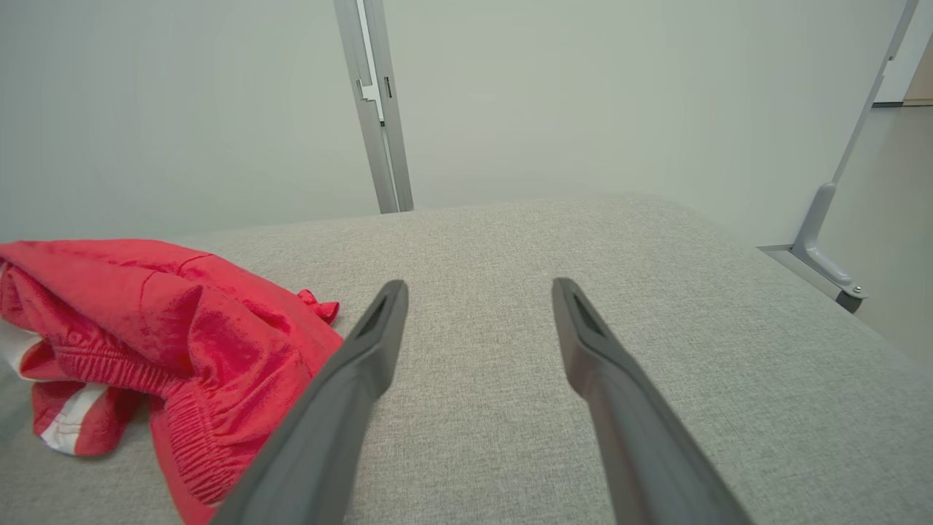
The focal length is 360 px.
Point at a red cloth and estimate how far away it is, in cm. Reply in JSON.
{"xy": [141, 319], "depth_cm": 17.8}
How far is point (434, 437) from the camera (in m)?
0.199
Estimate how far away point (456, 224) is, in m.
0.423
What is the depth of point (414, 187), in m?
0.770
